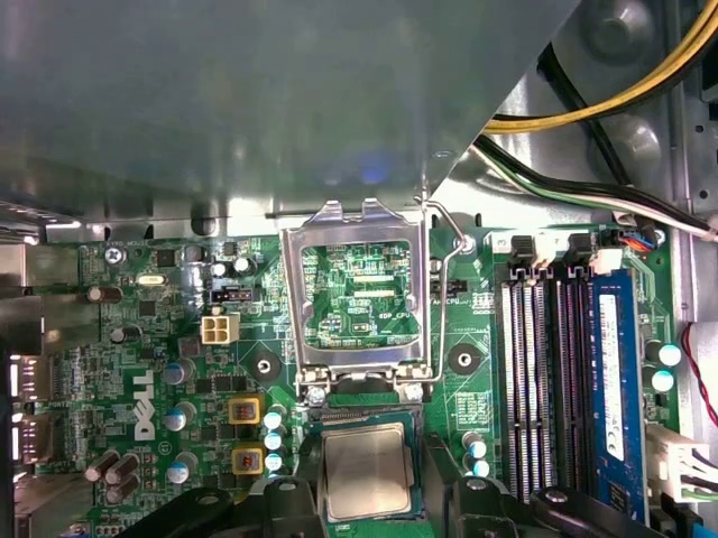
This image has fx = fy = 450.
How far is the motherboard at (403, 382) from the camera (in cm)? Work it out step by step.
True span ~ 22.8 cm
Edges: (48, 385), (660, 380)
Span in the image = sqrt((660 - 48)**2 + (385 - 380)**2) = 612 px
Distance from the camera = focal length * true span / span in the image = 450 * 22.8 / 612 = 16.8 cm
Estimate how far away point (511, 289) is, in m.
0.164
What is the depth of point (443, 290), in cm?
15.4
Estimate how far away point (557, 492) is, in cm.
10.7
